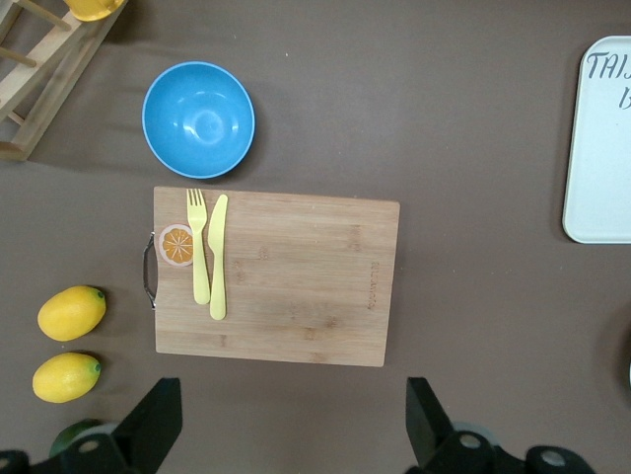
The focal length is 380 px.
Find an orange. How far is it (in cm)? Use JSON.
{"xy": [175, 237], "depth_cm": 51.2}
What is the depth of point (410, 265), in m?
0.532
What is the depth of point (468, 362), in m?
0.555
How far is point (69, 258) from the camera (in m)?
0.529
